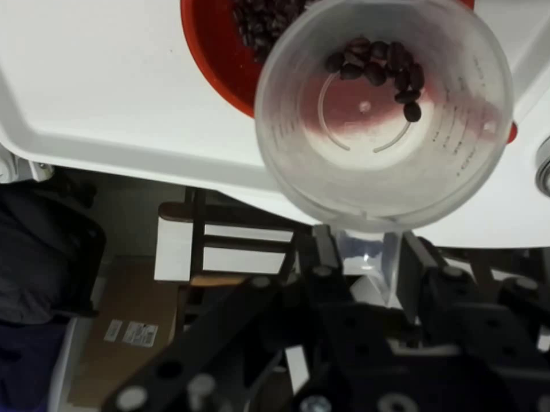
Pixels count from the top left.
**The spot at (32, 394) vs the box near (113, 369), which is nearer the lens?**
The spot at (32, 394).

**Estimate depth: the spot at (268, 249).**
145 centimeters.

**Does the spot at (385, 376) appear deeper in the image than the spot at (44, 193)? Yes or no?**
No.

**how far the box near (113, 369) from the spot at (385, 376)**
299 centimeters.

